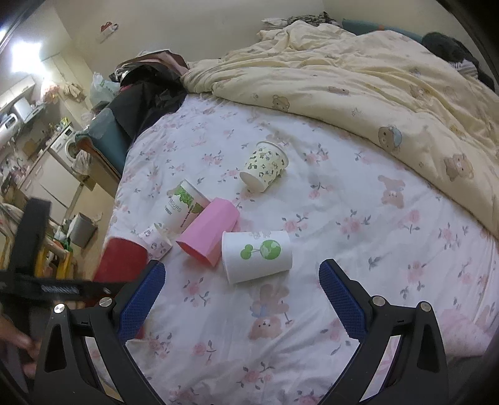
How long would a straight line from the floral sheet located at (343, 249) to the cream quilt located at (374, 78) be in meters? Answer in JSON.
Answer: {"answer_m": 0.494}
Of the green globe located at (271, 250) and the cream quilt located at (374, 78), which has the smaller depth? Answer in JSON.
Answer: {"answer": "green globe"}
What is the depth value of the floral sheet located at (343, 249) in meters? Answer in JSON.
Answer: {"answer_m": 0.234}
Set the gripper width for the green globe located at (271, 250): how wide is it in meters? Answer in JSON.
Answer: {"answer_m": 0.025}
